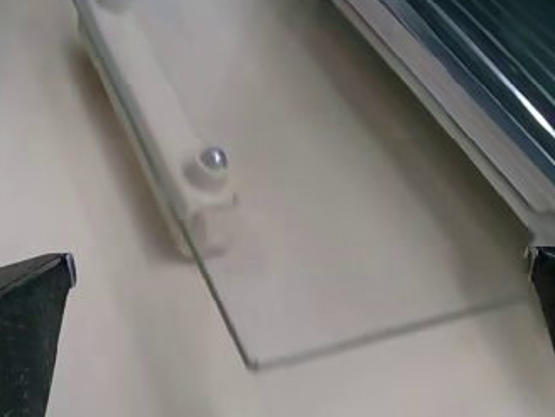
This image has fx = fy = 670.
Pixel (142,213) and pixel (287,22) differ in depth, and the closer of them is pixel (142,213).
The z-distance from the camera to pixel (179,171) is 22.3 cm.
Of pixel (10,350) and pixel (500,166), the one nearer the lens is pixel (10,350).
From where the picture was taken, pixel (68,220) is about 21.8 cm away.
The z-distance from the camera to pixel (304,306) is 21.9 cm.
